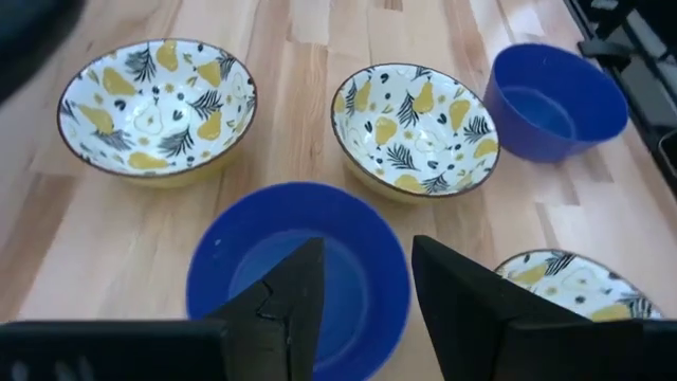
Q: If the top blue bowl near (x=555, y=105) is the target, which direction of camera turn would correct the aim, left or right?
A: right
Q: On a centred gripper, which side is a bumper pad against the top blue bowl near (x=555, y=105) least needed, left or right?
A: left
